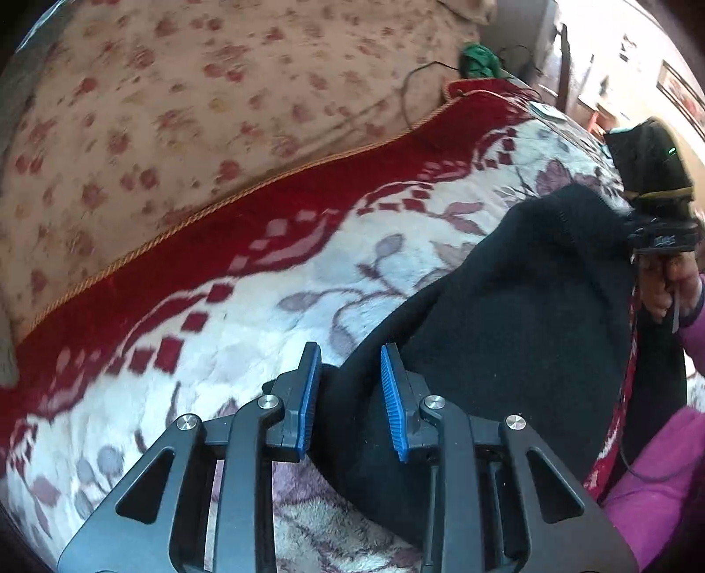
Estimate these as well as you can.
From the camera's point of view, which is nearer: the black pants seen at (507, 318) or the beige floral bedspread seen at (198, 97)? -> black pants
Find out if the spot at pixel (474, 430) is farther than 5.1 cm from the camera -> Yes.
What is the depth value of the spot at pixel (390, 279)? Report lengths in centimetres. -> 21.1
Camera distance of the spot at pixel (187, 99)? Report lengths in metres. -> 0.204
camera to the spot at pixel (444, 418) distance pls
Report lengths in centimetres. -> 7.1
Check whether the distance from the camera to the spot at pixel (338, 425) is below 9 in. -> Yes.
